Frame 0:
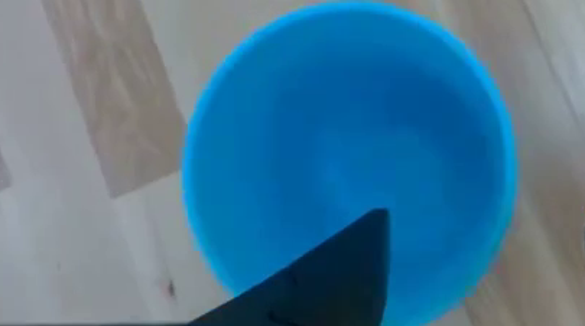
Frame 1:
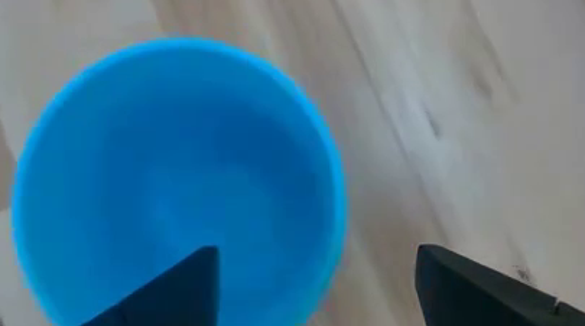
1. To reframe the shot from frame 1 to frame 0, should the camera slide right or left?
Left.
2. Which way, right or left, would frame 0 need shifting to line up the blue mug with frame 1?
Left.
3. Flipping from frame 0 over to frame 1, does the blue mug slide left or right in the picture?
Left.
